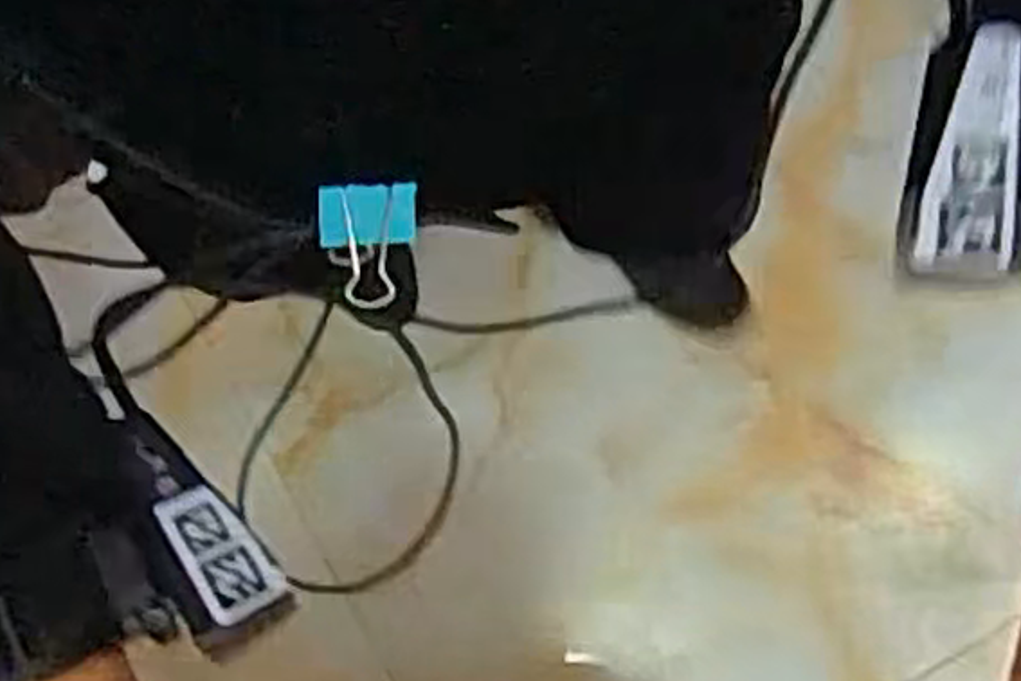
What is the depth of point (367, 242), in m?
0.41
